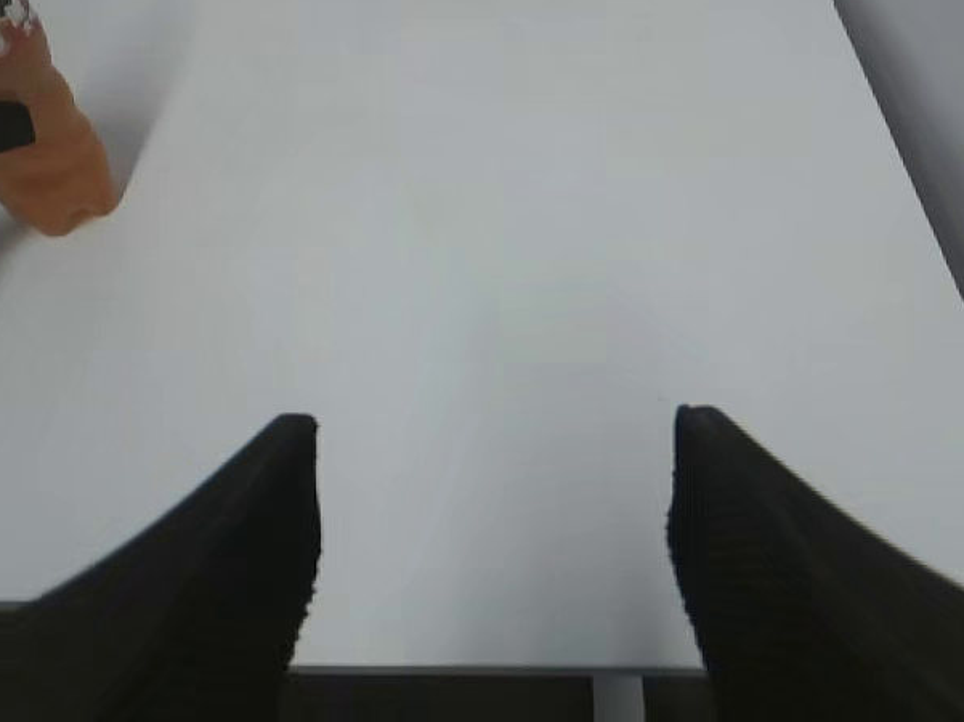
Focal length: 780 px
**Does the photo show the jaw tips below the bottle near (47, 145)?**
Yes.

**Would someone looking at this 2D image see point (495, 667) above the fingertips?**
No.

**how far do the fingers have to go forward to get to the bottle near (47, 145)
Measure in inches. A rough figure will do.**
I'd say 12 inches.

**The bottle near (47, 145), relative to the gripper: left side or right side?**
The bottle near (47, 145)? left.

